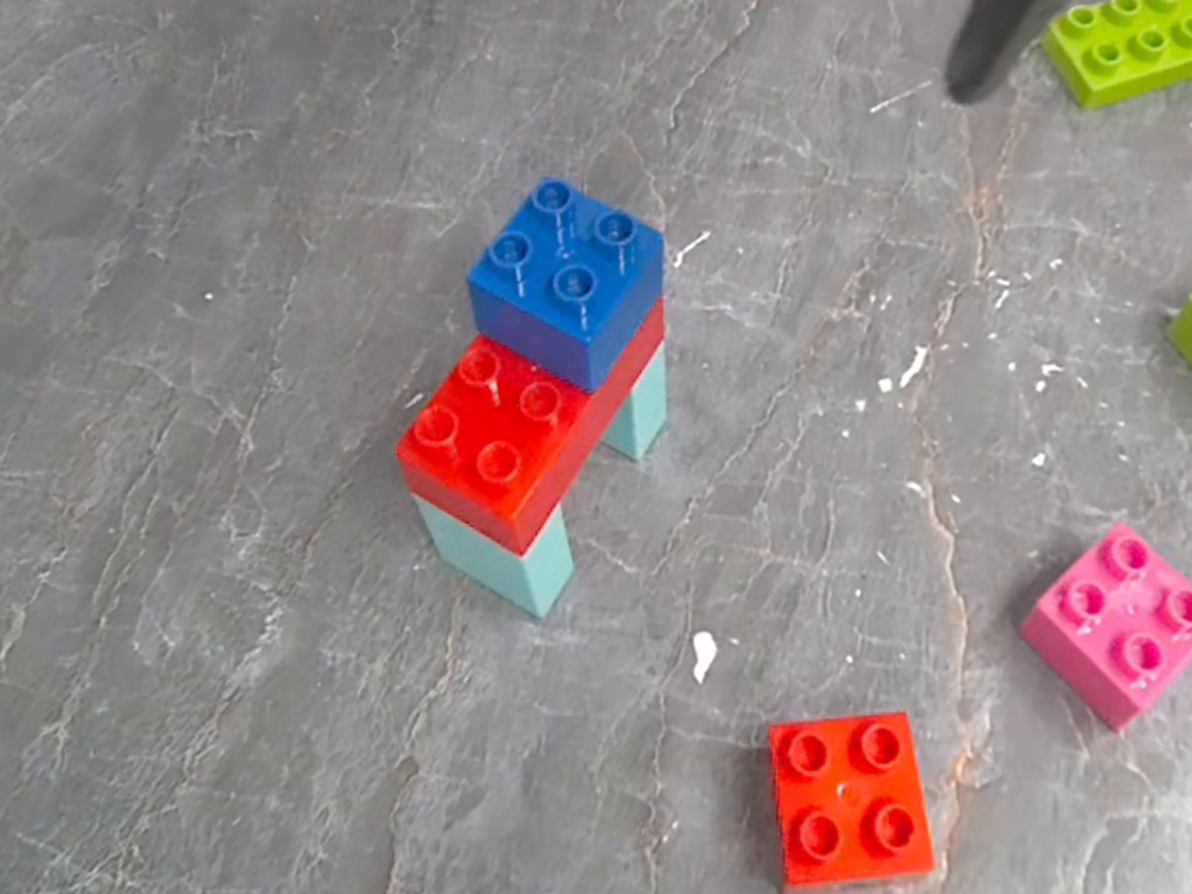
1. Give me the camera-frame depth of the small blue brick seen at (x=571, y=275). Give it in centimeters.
23.7 centimeters
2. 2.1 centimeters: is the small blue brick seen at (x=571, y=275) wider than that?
Yep
